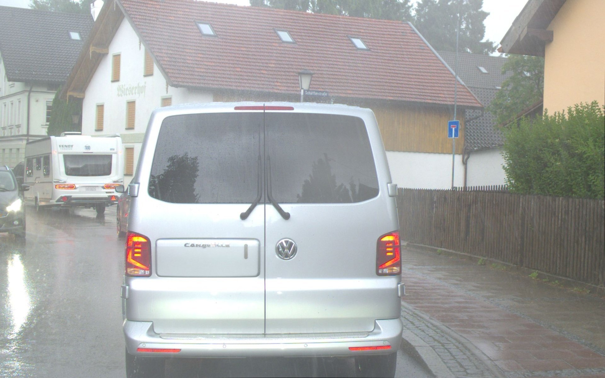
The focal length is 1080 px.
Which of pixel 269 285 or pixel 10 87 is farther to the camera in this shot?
pixel 10 87

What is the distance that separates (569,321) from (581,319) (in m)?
0.25

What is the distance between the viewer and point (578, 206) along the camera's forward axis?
1337 centimetres

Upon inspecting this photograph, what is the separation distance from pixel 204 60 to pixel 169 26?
270 cm

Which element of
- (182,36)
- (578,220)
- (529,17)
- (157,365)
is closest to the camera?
(157,365)

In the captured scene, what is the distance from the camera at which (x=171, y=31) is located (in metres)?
46.7

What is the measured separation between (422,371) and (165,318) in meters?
1.59

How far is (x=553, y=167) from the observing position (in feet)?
47.5

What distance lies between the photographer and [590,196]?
13.3 metres

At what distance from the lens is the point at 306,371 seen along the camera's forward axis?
21.5 feet

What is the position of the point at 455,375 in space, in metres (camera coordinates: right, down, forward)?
(0.94, 1.15, 6.56)

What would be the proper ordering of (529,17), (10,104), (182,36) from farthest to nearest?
(10,104), (182,36), (529,17)

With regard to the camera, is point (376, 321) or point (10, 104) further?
point (10, 104)

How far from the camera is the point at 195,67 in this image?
44406 mm

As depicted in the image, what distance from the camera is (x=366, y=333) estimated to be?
6667 millimetres

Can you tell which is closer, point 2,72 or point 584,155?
point 584,155

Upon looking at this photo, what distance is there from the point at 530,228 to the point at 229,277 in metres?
9.10

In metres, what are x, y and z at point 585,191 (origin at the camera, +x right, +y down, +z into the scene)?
(3.54, 0.08, 13.40)

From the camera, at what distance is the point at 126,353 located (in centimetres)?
651

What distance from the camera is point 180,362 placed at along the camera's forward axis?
6.52 meters

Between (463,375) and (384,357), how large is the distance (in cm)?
49

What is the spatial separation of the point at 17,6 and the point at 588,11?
5939 cm

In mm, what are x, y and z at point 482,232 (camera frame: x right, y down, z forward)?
(2843, 740, 16887)
